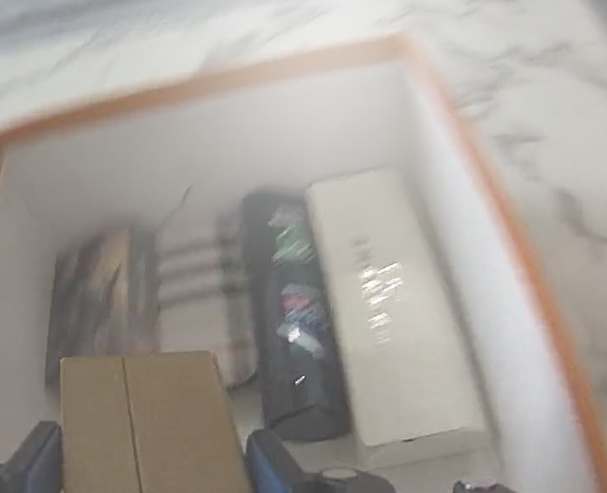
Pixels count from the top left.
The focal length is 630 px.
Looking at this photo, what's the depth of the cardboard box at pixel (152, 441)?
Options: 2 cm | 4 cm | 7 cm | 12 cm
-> 12 cm
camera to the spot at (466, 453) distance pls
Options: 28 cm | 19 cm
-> 28 cm
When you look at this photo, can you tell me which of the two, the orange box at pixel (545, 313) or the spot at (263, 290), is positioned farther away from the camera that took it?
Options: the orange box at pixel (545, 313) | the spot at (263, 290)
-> the spot at (263, 290)
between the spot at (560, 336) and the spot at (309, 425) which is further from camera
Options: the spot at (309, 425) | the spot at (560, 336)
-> the spot at (309, 425)
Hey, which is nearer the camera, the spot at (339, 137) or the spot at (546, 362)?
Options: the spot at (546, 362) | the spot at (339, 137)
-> the spot at (546, 362)
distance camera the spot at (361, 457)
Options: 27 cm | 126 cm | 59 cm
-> 27 cm
